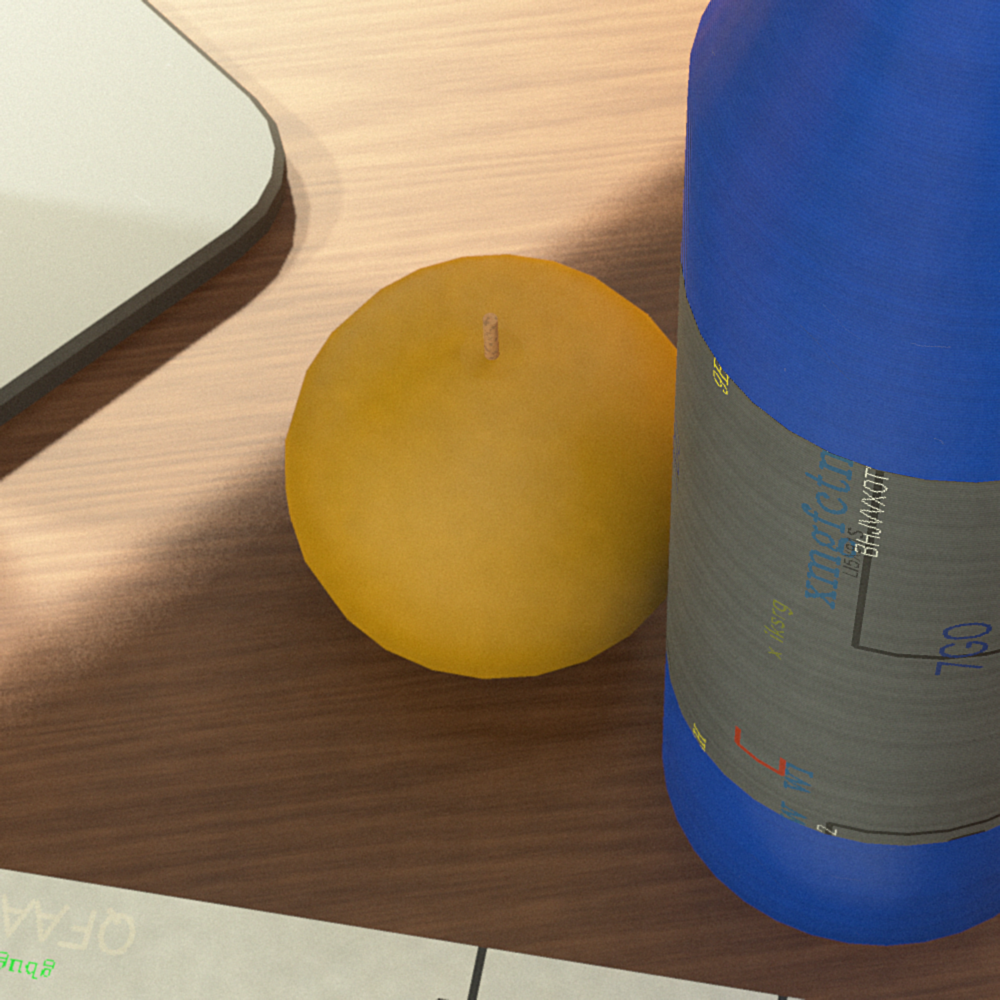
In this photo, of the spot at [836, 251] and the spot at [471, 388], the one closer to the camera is the spot at [836, 251].
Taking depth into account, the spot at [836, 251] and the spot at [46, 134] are 28.4 cm apart.
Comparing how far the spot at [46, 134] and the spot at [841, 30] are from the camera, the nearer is the spot at [841, 30].
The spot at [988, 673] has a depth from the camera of 45.3 cm.
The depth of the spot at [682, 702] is 51.1 cm.
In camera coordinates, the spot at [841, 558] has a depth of 43.1 cm.
